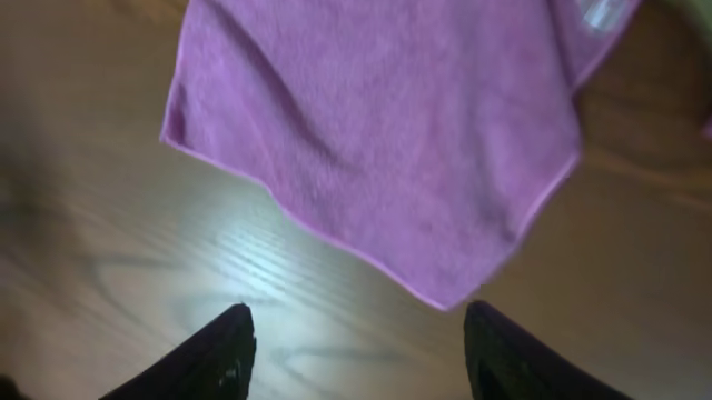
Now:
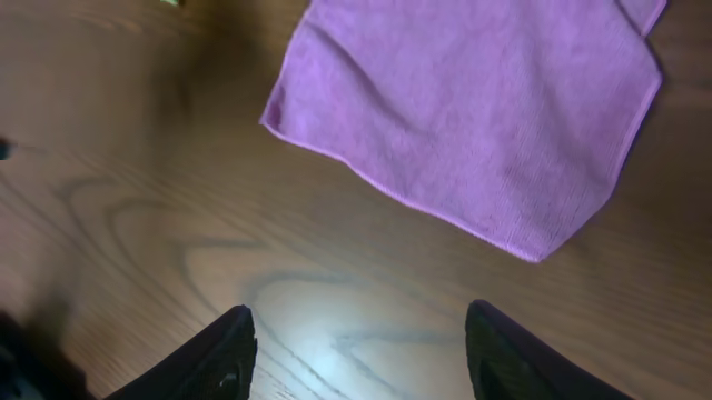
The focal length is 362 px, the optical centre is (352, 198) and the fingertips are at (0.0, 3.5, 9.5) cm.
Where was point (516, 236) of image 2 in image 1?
[432, 291]
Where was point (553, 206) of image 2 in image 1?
[468, 265]
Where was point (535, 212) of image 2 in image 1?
[452, 271]
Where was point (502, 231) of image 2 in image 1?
[420, 283]
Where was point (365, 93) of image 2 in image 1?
[284, 116]
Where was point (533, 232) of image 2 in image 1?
[447, 289]
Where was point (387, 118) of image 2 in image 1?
[311, 151]
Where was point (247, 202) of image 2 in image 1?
[159, 220]
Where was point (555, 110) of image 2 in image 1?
[483, 164]
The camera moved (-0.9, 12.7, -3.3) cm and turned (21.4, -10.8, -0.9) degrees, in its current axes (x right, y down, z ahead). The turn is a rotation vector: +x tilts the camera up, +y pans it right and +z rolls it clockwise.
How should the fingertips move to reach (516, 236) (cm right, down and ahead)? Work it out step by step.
Match in image 1: (432, 291)
Lens distortion: small
Without the rotation = (432, 291) rotated by (-21.4, 10.8, 0.9) degrees = (530, 476)
Parallax in y = 476 - 236 = 240 px
Pixels from centre = 476 - 198 = 278 px
Depth = (focal length * move down - pixels from centre * move ahead) / parallax = (362 * 12.7 - 278 * (-3.3)) / 240 = (4597.4 - (-917.4)) / 240 = 5514.8 / 240 = 23.0 cm
Right of the camera = (x - centre x) * depth / focal length = (516 - 352) * 23.0 / 362 = 10.4 cm
Down from the camera = (y - centre y) * depth / focal length = (236 - 198) * 23.0 / 362 = 2.4 cm
Offset = (right, down, depth) - fingertips = (10.4, 2.4, 23.0) - (0.0, 3.5, 9.5) = (10.4, -1.1, 13.5) cm
If I closed now, would that point be between the fingertips? no
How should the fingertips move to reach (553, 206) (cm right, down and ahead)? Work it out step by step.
Match in image 1: (468, 265)
Lens distortion: small
Without the rotation = (468, 265) rotated by (-21.4, 10.8, 0.9) degrees = (575, 442)
Parallax in y = 442 - 206 = 236 px
Pixels from centre = 442 - 198 = 244 px
Depth = (focal length * move down - pixels from centre * move ahead) / parallax = (362 * 12.7 - 244 * (-3.3)) / 236 = (4597.4 - (-805.2)) / 236 = 5402.6 / 236 = 22.9 cm
Right of the camera = (x - centre x) * depth / focal length = (553 - 352) * 22.9 / 362 = 12.7 cm
Down from the camera = (y - centre y) * depth / focal length = (206 - 198) * 22.9 / 362 = 0.5 cm
Offset = (right, down, depth) - fingertips = (12.7, 0.5, 22.9) - (0.0, 3.5, 9.5) = (12.7, -3.0, 13.4) cm
If I closed now, would that point be between the fingertips? no
